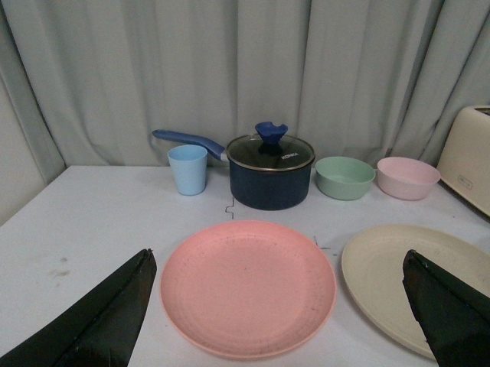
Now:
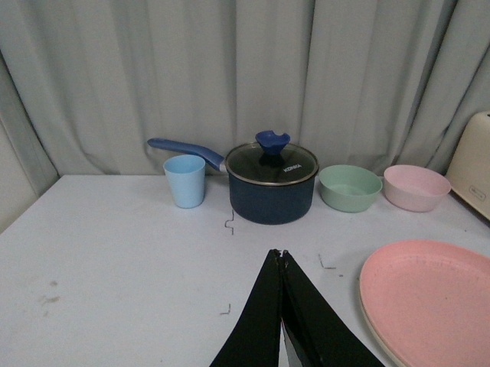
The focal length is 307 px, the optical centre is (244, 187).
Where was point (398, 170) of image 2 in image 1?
[391, 162]
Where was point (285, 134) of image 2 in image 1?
[283, 125]
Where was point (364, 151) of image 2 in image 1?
[359, 144]
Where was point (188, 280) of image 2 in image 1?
[191, 258]
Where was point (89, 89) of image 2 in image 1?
[98, 81]
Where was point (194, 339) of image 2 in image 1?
[196, 308]
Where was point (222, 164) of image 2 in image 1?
[223, 154]
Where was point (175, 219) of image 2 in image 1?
[178, 205]
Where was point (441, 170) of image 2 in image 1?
[432, 162]
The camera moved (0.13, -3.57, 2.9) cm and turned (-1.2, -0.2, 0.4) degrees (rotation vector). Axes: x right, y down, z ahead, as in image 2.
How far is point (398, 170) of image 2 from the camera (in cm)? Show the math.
Same point in image 1: (391, 162)
Lens distortion: small
Corrected for the turn = (391, 162) rotated by (1.2, 0.2, -0.4) degrees = (392, 154)
Disparity in y = 154 - 170 = -16 px
Pixels from centre = 154 - 187 = -33 px
Depth = (focal length * move down - pixels from centre * move ahead) / disparity = (307 * (-3.57) - (-33) * 2.9) / (-16) = (-1095.99 - (-95.7)) / (-16) = -1000.29 / (-16) = 62.5 cm
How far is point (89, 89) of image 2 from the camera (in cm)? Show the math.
Same point in image 1: (98, 81)
Lens distortion: small
Corrected for the turn = (98, 81) rotated by (1.2, 0.2, -0.4) degrees = (97, 75)
Disparity in y = 75 - 89 = -14 px
Pixels from centre = 75 - 187 = -112 px
Depth = (focal length * move down - pixels from centre * move ahead) / disparity = (307 * (-3.57) - (-112) * 2.9) / (-14) = (-1095.99 - (-324.8)) / (-14) = -771.19 / (-14) = 55.1 cm
